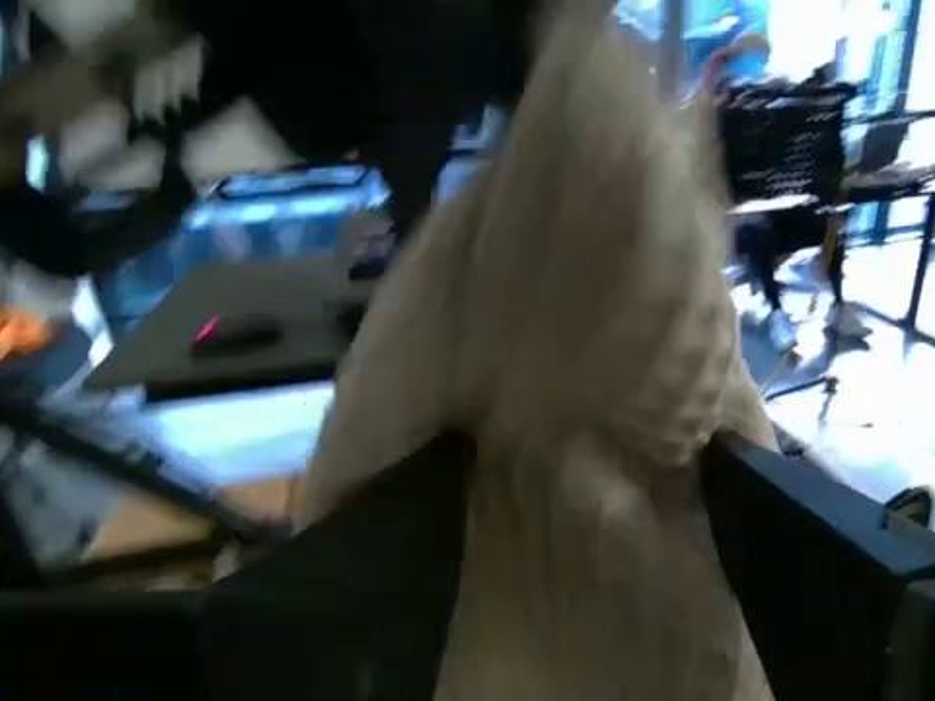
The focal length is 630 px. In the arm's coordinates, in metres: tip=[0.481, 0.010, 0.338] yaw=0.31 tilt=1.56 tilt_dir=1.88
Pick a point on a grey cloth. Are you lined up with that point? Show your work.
Grey cloth: at (563, 370)
Spot straight below the gripper: (598, 459)
Offset right in the picture ≈ -0.005 m
Offset up in the picture ≈ -0.007 m (measured in the arm's xy plane; from this camera angle, the point appears above the landing spot)
Picture right, in the arm's axes = (cos(yaw), sin(yaw)) = (cos(0.31), sin(0.31)) = (0.952, 0.305)
Picture up, in the arm's axes = (-sin(yaw), cos(yaw)) = (-0.305, 0.952)
Move = offset right × picture right + offset up × picture up = -0.005 × (0.952, 0.305) + (-0.007) × (-0.305, 0.952) = (-0.003, -0.008) m
Target = tip + move = (0.481, 0.010) + (-0.003, -0.008) = (0.478, 0.002) m
Length of the move = √((-0.003)² + (-0.008)²) = 0.009 m
Lined up (within 0.02 m)? 0.009 < 0.02, so yes
